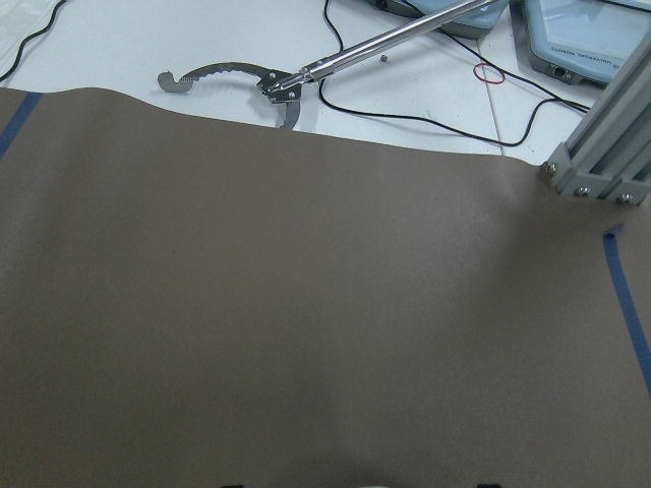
**The surface at (276, 255) is how far from the surface at (545, 189)?**
206 mm.

**What's the distance from my viewpoint to the surface at (499, 440)?**
235 mm.

**The surface at (438, 438) and the surface at (211, 76): which of them is farther from the lens?**
The surface at (211, 76).

**ok so the surface at (42, 43) and the surface at (276, 255), which one is further away from the camera in this shot**
The surface at (42, 43).

**depth from camera for the surface at (597, 474)**
234 mm.

**200 mm: is the surface at (545, 189) farther than that from the camera?**
Yes.

**In three-dimensional space, how far apart are the surface at (42, 43) and the surface at (499, 440)?**
587 mm.

**what's the real distance the surface at (211, 76) to the surface at (438, 438)**
447 mm.

